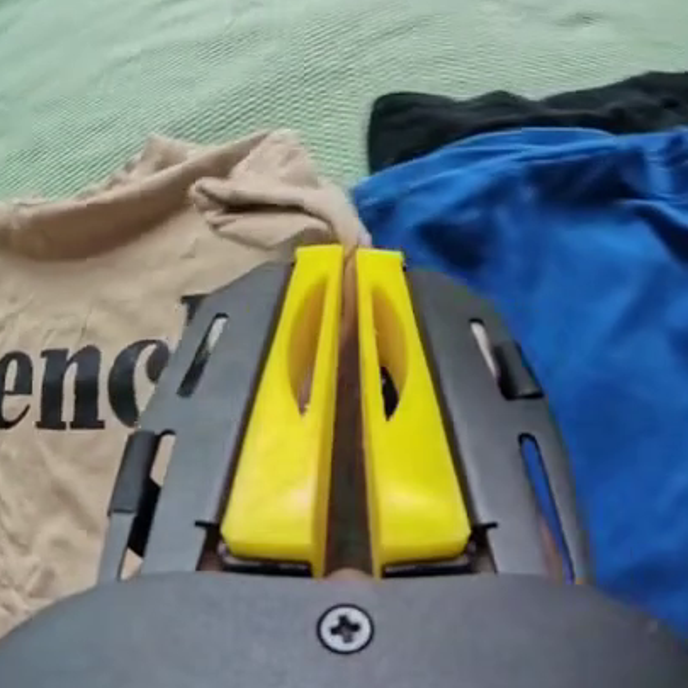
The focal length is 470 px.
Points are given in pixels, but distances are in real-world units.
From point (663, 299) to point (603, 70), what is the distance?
0.855ft

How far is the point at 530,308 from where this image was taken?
0.195m

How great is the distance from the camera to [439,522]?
6.6cm

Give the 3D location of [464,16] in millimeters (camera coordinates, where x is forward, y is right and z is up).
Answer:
(368, 114, 307)

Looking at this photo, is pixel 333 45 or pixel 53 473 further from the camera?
pixel 333 45

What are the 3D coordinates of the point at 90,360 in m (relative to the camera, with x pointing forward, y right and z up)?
(0.320, -0.184, -0.017)

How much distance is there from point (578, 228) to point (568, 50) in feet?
0.860

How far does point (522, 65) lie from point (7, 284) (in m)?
0.482

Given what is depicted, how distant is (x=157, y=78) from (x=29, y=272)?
21.7 centimetres

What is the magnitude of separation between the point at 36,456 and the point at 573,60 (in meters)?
0.548

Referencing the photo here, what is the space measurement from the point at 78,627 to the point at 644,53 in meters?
0.522

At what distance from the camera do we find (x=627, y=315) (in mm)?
199

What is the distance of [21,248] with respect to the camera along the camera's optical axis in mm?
340

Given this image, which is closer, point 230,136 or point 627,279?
point 627,279

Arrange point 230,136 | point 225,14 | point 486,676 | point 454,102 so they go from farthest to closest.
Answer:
point 225,14, point 230,136, point 454,102, point 486,676

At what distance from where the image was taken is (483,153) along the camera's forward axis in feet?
0.666

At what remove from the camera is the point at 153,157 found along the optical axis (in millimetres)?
344

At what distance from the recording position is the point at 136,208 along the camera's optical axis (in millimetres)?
325

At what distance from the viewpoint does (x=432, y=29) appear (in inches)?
14.40

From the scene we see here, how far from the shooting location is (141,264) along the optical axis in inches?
12.95

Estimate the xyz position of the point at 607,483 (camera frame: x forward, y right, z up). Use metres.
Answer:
(0.185, 0.113, -0.064)

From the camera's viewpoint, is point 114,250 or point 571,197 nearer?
point 571,197

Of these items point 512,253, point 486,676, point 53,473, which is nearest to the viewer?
point 486,676
